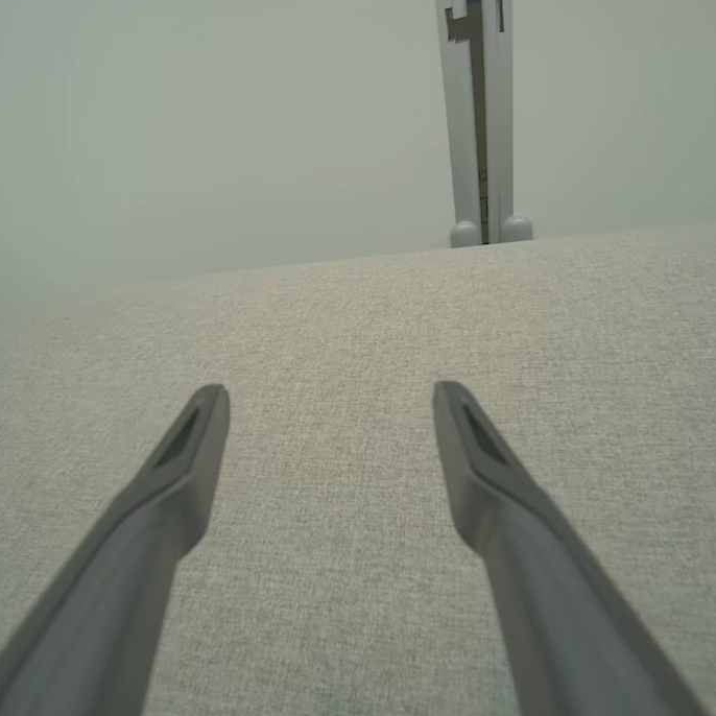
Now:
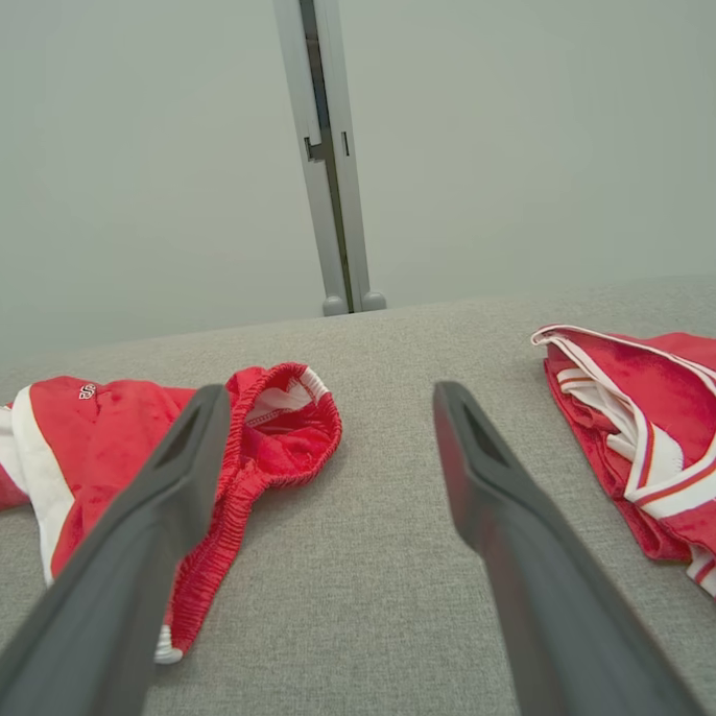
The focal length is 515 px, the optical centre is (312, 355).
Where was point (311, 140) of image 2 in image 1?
[454, 12]
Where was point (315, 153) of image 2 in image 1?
[458, 31]
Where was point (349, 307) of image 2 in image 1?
[483, 236]
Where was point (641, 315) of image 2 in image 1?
out of view
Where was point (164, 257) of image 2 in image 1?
[265, 172]
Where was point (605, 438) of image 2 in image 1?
out of view
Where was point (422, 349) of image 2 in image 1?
[649, 299]
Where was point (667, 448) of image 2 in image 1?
out of view
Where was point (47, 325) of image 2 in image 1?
[141, 250]
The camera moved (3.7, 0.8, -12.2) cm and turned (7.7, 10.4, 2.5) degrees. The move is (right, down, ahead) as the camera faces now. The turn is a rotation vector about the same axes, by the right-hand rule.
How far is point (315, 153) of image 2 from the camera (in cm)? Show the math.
In image 1: (458, 31)
Lens distortion: small
Corrected for the turn = (458, 31) rotated by (-7.7, -10.4, -2.5) degrees = (343, 125)
Disparity in x = 343 - 315 = 28 px
Pixels from centre = 343 - 312 = 31 px
Depth = (focal length × move right - pixels from centre × move ahead) / disparity = (515 × 3.7 - 31 × (-12.2)) / 28 = (1905.5 - (-378.2)) / 28 = 2283.7 / 28 = 81.6 cm
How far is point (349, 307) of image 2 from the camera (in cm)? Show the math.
In image 1: (483, 236)
Lens distortion: small
Corrected for the turn = (483, 236) rotated by (-7.7, -10.4, -2.5) degrees = (378, 306)
Disparity in x = 378 - 349 = 29 px
Pixels from centre = 378 - 312 = 66 px
Depth = (focal length × move right - pixels from centre × move ahead) / disparity = (515 × 3.7 - 66 × (-12.2)) / 29 = (1905.5 - (-805.2)) / 29 = 2710.7 / 29 = 93.5 cm
